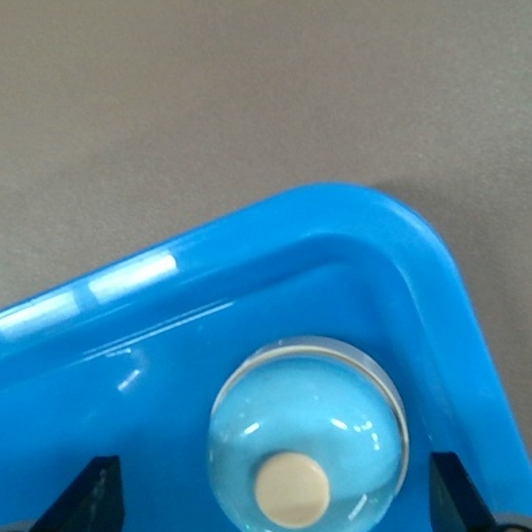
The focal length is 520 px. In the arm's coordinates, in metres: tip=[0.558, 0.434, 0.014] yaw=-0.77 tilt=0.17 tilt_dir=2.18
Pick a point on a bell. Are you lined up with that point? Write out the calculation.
Bell: at (307, 462)
Where the gripper would land: (275, 463)
Offset right in the image ≈ 0.014 m
Offset up in the image ≈ 0.011 m
Image right, in the arm's axes = (cos(yaw), sin(yaw)) = (cos(-0.77), sin(-0.77)) = (0.718, -0.696)
Image up, in the arm's axes = (-sin(yaw), cos(yaw)) = (0.696, 0.718)
Move = offset right × image right + offset up × image up = 0.014 × (0.718, -0.696) + 0.011 × (0.696, 0.718) = (0.018, -0.002) m
Goal = tip + move = (0.558, 0.434) + (0.018, -0.002) = (0.576, 0.432) m
Length of the move = √(0.018² + (-0.002)²) = 0.018 m
Lined up (within 0.02 m)? 0.018 < 0.02, so yes
